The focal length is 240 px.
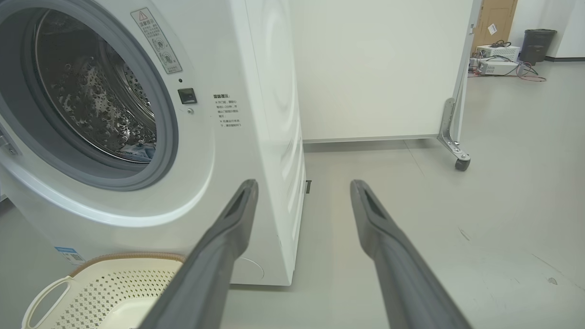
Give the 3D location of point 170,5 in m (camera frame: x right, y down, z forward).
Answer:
(-0.141, -0.183, 0.280)

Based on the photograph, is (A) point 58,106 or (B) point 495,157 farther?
(B) point 495,157

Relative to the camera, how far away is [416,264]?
6.8 cm

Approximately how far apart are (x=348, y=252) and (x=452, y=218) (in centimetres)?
36.0

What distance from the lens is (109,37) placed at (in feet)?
1.03

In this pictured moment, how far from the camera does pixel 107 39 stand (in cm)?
31.6

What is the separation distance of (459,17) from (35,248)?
1690 mm

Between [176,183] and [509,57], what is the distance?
3486mm

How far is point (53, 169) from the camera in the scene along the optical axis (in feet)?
1.47

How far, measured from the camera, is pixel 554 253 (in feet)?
1.81

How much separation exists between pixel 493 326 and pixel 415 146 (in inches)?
32.87

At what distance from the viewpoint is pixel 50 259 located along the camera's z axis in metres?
0.72

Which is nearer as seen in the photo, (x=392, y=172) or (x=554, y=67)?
(x=392, y=172)

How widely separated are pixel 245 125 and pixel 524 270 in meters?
0.74

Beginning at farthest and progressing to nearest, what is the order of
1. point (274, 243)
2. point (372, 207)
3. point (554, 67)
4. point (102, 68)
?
point (554, 67)
point (102, 68)
point (274, 243)
point (372, 207)

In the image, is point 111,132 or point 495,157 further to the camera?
point 495,157

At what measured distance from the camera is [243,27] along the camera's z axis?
0.30 metres

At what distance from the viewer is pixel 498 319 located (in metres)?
0.44

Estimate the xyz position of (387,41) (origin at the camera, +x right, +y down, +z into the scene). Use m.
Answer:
(0.341, -0.443, 0.864)

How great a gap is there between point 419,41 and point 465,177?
537 millimetres

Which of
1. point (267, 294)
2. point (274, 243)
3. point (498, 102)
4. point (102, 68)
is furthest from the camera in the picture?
point (498, 102)

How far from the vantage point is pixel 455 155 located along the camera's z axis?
915 mm

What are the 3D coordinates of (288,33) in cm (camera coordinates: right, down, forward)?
(-1.1, -33.7, 62.8)
